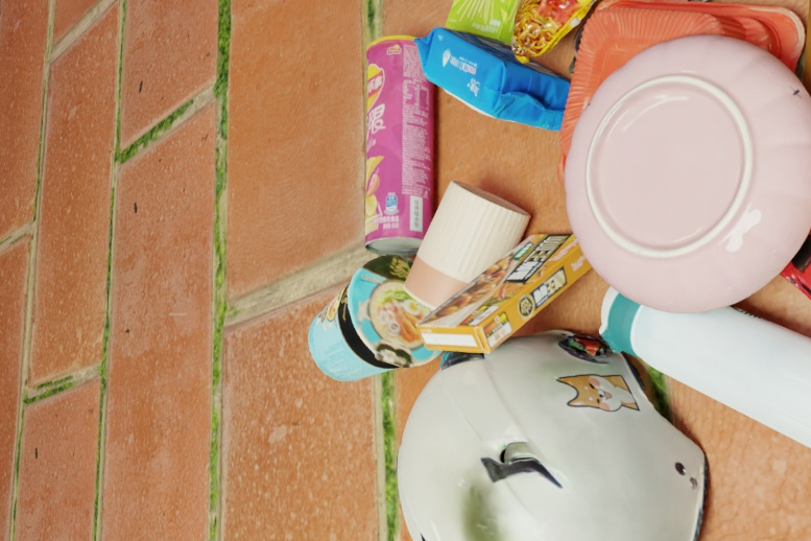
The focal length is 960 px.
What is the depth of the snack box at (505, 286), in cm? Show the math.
Opposite edges: (432, 349), (574, 236)
Physical size across the line of sight ≈ 14.7 cm
Apparent size = √((574 - 432)² + (349 - 236)²) = 181 px
Depth = focal length · physical size / apparent size = 960 · 14.7 / 181 = 78.0 cm
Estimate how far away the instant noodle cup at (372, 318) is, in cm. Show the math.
Opposite edges: (307, 338), (432, 308)
Physical size across the line of sight ≈ 12.4 cm
Apparent size = √((432 - 307)² + (338 - 308)²) = 129 px
Depth = focal length · physical size / apparent size = 960 · 12.4 / 129 = 92.3 cm
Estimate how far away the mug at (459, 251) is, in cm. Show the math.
Opposite edges: (485, 190), (431, 308)
Physical size across the line of sight ≈ 11.7 cm
Apparent size = √((485 - 431)² + (308 - 190)²) = 130 px
Depth = focal length · physical size / apparent size = 960 · 11.7 / 130 = 86.4 cm
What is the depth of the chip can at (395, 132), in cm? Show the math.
Opposite edges: (401, 35), (398, 255)
Physical size across the line of sight ≈ 22.0 cm
Apparent size = √((401 - 398)² + (255 - 35)²) = 220 px
Depth = focal length · physical size / apparent size = 960 · 22.0 / 220 = 96.0 cm
